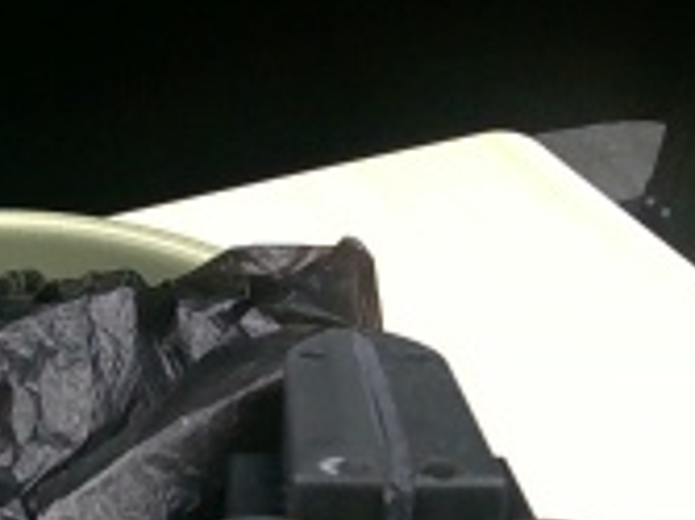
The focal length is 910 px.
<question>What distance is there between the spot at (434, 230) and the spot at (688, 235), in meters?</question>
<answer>Somewhere around 1.268 m.</answer>
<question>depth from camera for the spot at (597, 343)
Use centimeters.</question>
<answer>47.4 cm or so.</answer>
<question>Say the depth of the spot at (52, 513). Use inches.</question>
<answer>Its depth is about 4.3 in.</answer>
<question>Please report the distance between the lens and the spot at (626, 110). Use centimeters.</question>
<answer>The depth is 159.8 cm.</answer>
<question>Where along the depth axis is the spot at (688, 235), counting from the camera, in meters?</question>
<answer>Around 1.691 m.</answer>
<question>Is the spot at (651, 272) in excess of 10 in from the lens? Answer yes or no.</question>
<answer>Yes.</answer>
